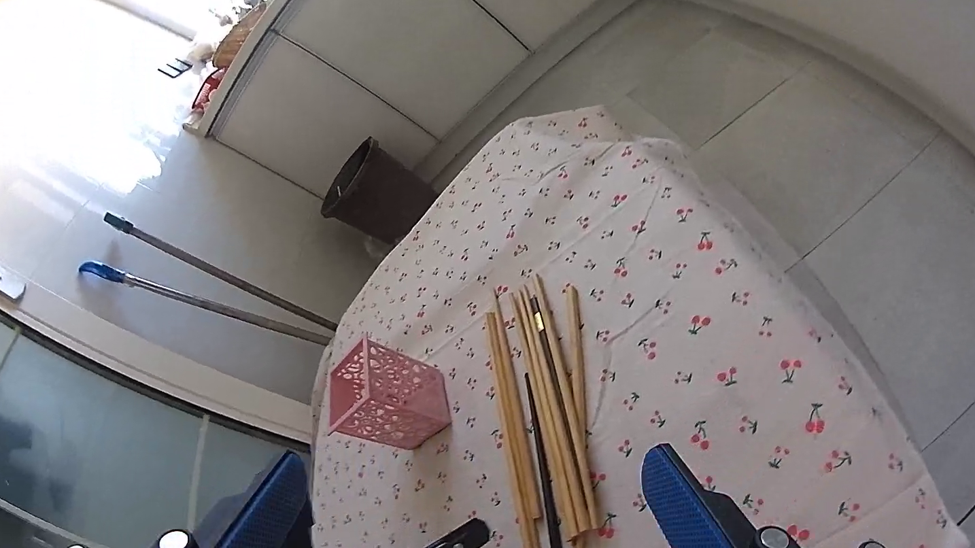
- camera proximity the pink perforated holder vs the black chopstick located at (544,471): The black chopstick
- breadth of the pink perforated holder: 0.127 meters
